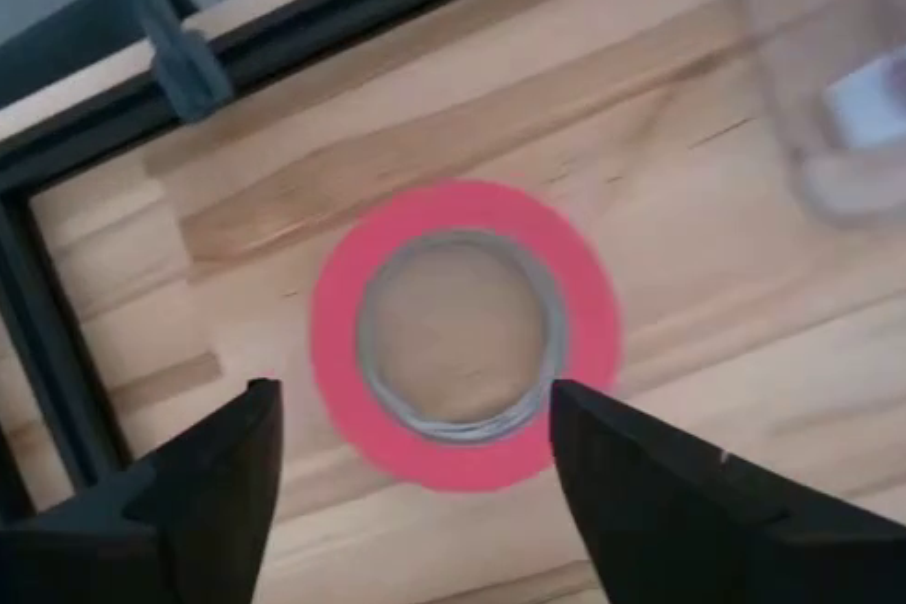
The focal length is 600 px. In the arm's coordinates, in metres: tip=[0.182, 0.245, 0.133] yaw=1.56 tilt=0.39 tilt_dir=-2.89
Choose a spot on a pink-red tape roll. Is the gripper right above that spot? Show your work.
Pink-red tape roll: at (464, 332)
Spot straight below the gripper: (430, 363)
Gap right in the image ~ 0.015 m
Gap up in the image ~ 0.013 m
Image right, in the arm's axes = (cos(yaw), sin(yaw)) = (cos(1.56), sin(1.56)) = (0.011, 1.000)
Image up, in the arm's axes = (-sin(yaw), cos(yaw)) = (-1.000, 0.011)
Move = gap right * image right + gap up * image up = 0.015 * (0.011, 1.000) + 0.013 * (-1.000, 0.011) = (-0.013, 0.015) m
Target = tip + move = (0.182, 0.245) + (-0.013, 0.015) = (0.169, 0.260) m
Distance to move = sqrt((-0.013)**2 + 0.015**2) = 0.01985 m
Lined up (within 0.02 m)? 0.01985 < 0.02, so yes
